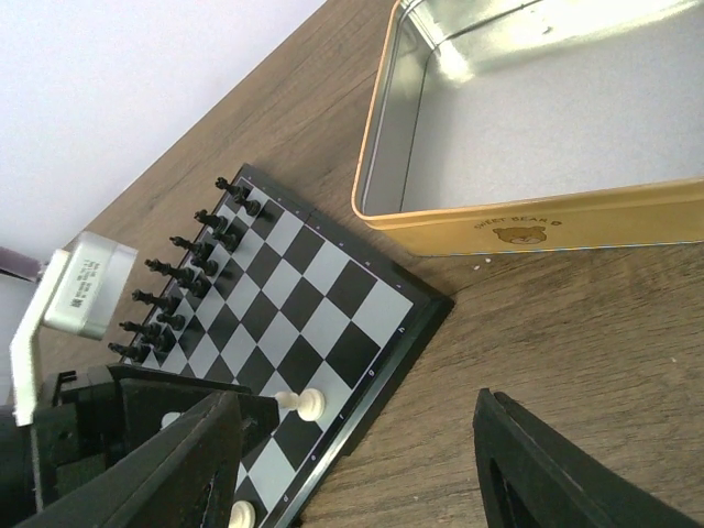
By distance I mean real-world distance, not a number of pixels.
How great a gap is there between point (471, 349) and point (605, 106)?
15.6 centimetres

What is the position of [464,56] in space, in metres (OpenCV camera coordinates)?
(0.085, -0.154, 0.317)

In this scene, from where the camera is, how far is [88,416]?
6.56 inches

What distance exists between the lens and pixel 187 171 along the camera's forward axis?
1.828ft

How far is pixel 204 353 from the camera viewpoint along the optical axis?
365mm

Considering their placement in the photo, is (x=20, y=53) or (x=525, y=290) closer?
(x=525, y=290)

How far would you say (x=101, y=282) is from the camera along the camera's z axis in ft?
0.58

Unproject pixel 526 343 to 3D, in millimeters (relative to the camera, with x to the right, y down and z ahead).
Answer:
(92, 42, 223)

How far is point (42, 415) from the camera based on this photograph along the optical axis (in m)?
0.15

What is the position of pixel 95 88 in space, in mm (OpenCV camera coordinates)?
(-339, -233, 565)

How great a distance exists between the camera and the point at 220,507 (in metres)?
0.09

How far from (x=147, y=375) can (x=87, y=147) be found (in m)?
0.56

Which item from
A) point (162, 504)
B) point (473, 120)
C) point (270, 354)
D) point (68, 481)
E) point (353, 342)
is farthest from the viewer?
point (270, 354)

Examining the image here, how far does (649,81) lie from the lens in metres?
0.23

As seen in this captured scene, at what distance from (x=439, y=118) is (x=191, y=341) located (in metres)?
0.28

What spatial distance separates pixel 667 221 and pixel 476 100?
0.523 feet

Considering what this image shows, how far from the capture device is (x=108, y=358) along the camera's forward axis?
50.9 cm

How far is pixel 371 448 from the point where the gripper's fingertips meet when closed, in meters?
0.18

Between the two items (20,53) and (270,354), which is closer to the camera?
(270,354)

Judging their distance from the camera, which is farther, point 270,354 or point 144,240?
point 144,240

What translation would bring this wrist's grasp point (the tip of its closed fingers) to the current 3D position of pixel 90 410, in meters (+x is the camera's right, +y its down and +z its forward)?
(-0.104, 0.023, 0.072)

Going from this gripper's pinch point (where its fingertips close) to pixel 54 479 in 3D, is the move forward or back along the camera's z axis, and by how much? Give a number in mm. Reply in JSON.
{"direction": "forward", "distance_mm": 51}

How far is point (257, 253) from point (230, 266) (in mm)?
36

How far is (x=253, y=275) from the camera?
1.184 ft

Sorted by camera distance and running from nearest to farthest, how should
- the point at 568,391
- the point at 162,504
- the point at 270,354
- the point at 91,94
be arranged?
the point at 162,504 → the point at 568,391 → the point at 270,354 → the point at 91,94

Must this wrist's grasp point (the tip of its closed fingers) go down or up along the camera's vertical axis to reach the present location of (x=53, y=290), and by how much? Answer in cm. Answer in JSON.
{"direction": "up", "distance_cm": 2.4}

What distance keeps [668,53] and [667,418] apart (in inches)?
7.45
